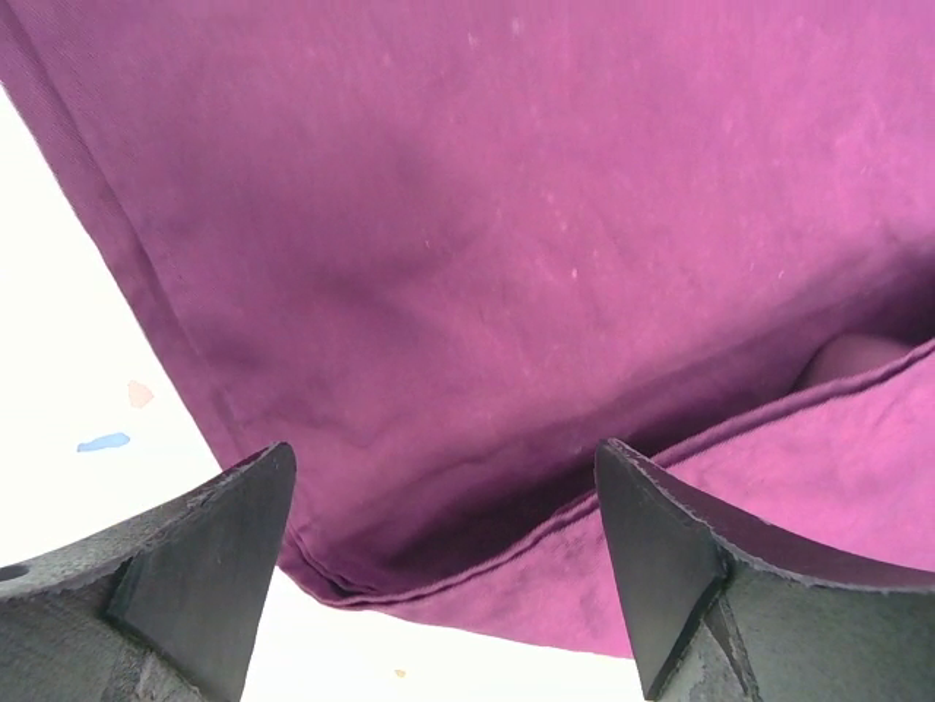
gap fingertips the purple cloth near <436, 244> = 6.9 cm
